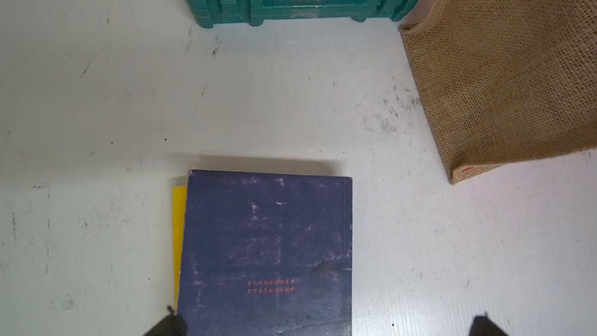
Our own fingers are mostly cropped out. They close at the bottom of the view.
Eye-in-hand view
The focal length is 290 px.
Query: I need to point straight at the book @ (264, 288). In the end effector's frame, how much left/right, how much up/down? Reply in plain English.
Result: To center the book @ (264, 288) on the tool axis, the gripper moves 5.3 centimetres to the left and 10.4 centimetres down.
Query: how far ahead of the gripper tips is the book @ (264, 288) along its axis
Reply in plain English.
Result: Around 11.0 centimetres to go.
